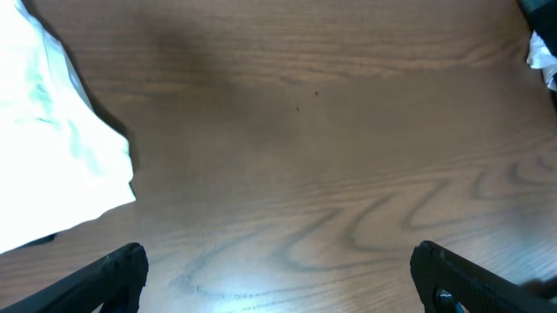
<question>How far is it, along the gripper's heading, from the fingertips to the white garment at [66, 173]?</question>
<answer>approximately 150 millimeters</answer>
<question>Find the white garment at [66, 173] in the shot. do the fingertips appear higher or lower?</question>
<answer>lower</answer>
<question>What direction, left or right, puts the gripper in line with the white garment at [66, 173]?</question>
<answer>left</answer>
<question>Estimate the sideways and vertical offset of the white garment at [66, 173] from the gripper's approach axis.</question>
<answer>left: 194 millimeters / down: 54 millimeters</answer>
